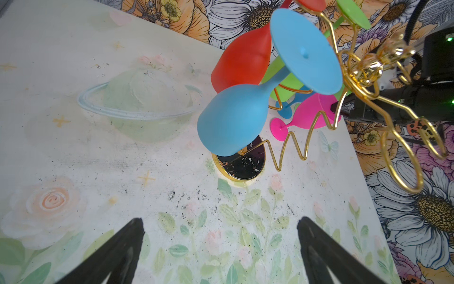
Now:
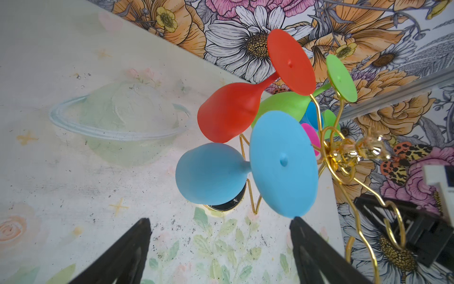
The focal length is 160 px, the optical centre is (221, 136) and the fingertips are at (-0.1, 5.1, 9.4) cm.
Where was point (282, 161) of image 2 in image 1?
[303, 55]
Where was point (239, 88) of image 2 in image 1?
[250, 35]
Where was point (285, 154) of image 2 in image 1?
[305, 49]
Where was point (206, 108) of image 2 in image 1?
[219, 64]
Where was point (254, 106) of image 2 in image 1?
[266, 49]
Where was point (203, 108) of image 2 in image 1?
[217, 66]
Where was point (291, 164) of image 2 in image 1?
[312, 57]
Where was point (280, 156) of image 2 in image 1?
[301, 51]
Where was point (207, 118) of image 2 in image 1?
[221, 73]
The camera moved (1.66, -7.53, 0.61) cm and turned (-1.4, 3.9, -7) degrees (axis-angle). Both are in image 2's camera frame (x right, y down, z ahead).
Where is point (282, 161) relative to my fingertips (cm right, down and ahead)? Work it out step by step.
Same point in image 1: (303, 55)
Lens distortion: small, but non-square pixels can throw off triangulation
Depth ≈ 12.9 cm
Right of the camera ≈ 4.9 cm
Down from the camera ≈ 1.8 cm
Offset = (right, down, depth) - fingertips = (4.9, 1.8, 12.9) - (-0.1, 5.1, 9.4) = (5.0, -3.3, 3.5) cm
Between the fingers? no
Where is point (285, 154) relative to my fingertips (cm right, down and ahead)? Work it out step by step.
Same point in image 1: (305, 49)
Lens distortion: small
Corrected for the turn = (305, 49) rotated by (1.4, -3.9, 7) degrees = (302, 57)
Disparity in y = 57 - 154 = -97 px
Pixels from centre = 57 - 136 = -79 px
Depth = (focal length × move down - pixels from centre × move ahead) / disparity = (160 × (-7.53) - (-79) × 0.61) / (-97) = (-1204.8 - (-48.19)) / (-97) = -1156.61 / (-97) = 11.9 cm
Right of the camera = (x - centre x) × depth / focal length = (285 - 221) × 11.9 / 160 = 4.8 cm
Down from the camera = (y - centre y) × depth / focal length = (154 - 136) × 11.9 / 160 = 1.3 cm
Offset = (right, down, depth) - fingertips = (4.8, 1.3, 11.9) - (-0.1, 5.1, 9.4) = (4.9, -3.8, 2.5) cm
Between the fingers? no
